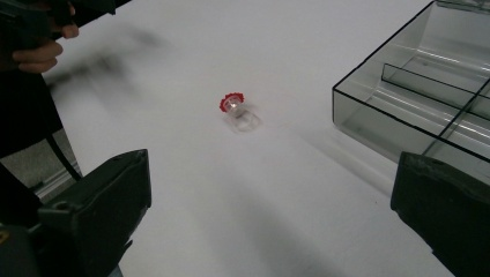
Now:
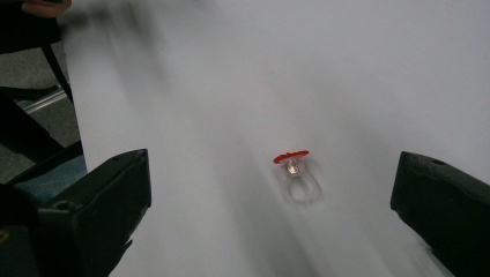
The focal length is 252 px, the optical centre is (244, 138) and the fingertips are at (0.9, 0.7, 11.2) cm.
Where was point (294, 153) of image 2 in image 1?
[231, 94]
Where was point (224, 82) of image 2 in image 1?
[181, 81]
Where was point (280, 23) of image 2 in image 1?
[214, 38]
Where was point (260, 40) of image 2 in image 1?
[202, 51]
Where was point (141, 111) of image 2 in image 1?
[120, 116]
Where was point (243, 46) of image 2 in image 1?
[191, 58]
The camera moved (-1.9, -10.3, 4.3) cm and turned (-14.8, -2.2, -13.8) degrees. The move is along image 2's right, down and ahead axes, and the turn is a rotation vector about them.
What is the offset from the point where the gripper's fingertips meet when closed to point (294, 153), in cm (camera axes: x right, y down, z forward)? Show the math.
In image 1: (231, 94)
Lens distortion: small
With the camera's turn undone = (231, 94) rotated by (14.8, 2.2, 13.8) degrees = (260, 22)
Parallax in y = 22 − 153 = -131 px
Pixels from centre = 22 − 138 = -116 px
Depth = (focal length × move down − pixels from centre × move ahead) / parallax = (252 × (-10.3) − (-116) × 4.3) / (-131) = (-2595.6 − (-498.8)) / (-131) = -2096.8 / (-131) = 16.0 cm
Right of the camera = (x − centre x) × depth / focal length = (294 − 244) × 16.0 / 252 = 3.2 cm
Down from the camera = (y − centre y) × depth / focal length = (153 − 138) × 16.0 / 252 = 1.0 cm
From the fingertips = (right, down, depth) − fingertips = (3.2, 1.0, 16.0) − (0.9, 0.7, 11.2) = (2.3, 0.3, 4.8) cm
If I closed now, would that point be between the fingertips? no
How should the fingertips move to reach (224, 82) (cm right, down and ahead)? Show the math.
In image 1: (181, 81)
Lens distortion: small
With the camera's turn undone = (181, 81) rotated by (14.8, 2.2, 13.8) degrees = (210, -6)
Parallax in y = -6 − 82 = -88 px
Pixels from centre = -6 − 138 = -144 px
Depth = (focal length × move down − pixels from centre × move ahead) / parallax = (252 × (-10.3) − (-144) × 4.3) / (-88) = (-2595.6 − (-619.2)) / (-88) = -1976.4 / (-88) = 22.5 cm
Right of the camera = (x − centre x) × depth / focal length = (224 − 244) × 22.5 / 252 = -1.8 cm
Down from the camera = (y − centre y) × depth / focal length = (82 − 138) × 22.5 / 252 = -5.0 cm
From the fingertips = (right, down, depth) − fingertips = (-1.8, -5.0, 22.5) − (0.9, 0.7, 11.2) = (-2.7, -5.7, 11.3) cm
If I closed now, would that point be between the fingertips? no
